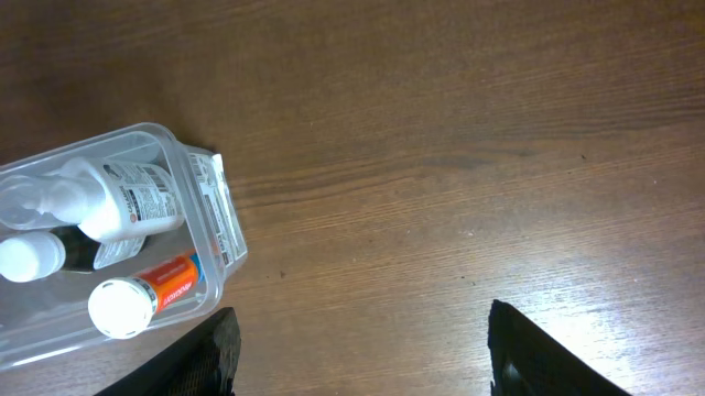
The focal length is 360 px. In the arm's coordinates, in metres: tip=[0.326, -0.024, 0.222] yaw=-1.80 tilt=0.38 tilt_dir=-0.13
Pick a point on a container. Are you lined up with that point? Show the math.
Container: pixel (47, 329)
Where the gripper would land: (360, 221)
Gap right in the image ≈ -0.309 m
Gap up in the image ≈ -0.112 m
Image right, in the arm's axes = (cos(yaw), sin(yaw)) = (cos(-1.80), sin(-1.80)) = (-0.227, -0.974)
Image up, in the arm's axes = (-sin(yaw), cos(yaw)) = (0.974, -0.227)
Move = gap right × image right + gap up × image up = -0.309 × (-0.227, -0.974) + (-0.112) × (0.974, -0.227) = (-0.039, 0.326) m
New position = tip + move = (0.326, -0.024) + (-0.039, 0.326) = (0.287, 0.302) m
Distance to move = √((-0.039)² + 0.326²) = 0.328 m
Lined up (within 0.02 m)? 0.328 ≥ 0.02, so no
